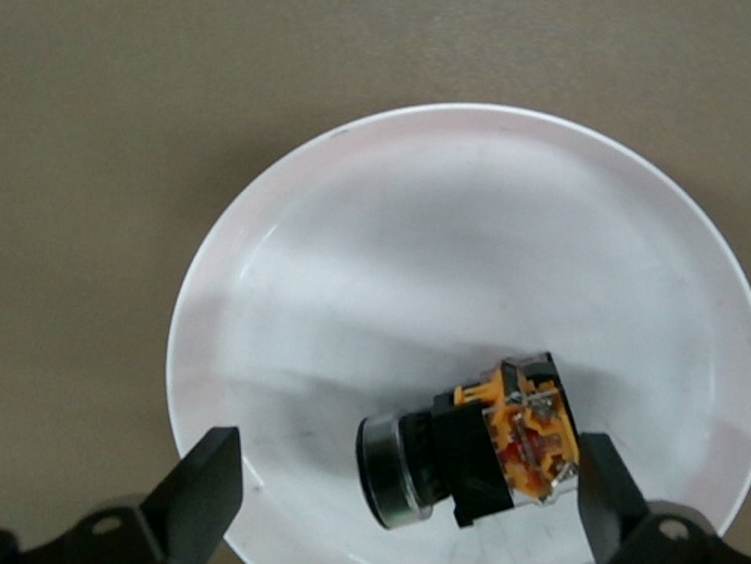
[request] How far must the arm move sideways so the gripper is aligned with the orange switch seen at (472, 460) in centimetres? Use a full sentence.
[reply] The left-right offset of the orange switch seen at (472, 460) with respect to the end effector is 1.6 cm to the right.
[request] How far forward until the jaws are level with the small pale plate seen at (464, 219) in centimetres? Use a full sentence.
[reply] In the pointing direction, the distance still to close between the jaws and the small pale plate seen at (464, 219) is 2.5 cm.
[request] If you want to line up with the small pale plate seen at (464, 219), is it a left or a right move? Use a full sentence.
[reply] The side of the gripper that the small pale plate seen at (464, 219) is on is the right.
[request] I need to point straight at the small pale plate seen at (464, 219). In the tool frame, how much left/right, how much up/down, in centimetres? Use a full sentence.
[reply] The in-plane displacement from the gripper axis to the small pale plate seen at (464, 219) amounts to 1.5 cm to the right and 6.2 cm up.
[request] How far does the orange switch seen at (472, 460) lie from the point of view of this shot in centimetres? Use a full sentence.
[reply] The picture puts the orange switch seen at (472, 460) at a depth of 16.1 cm.
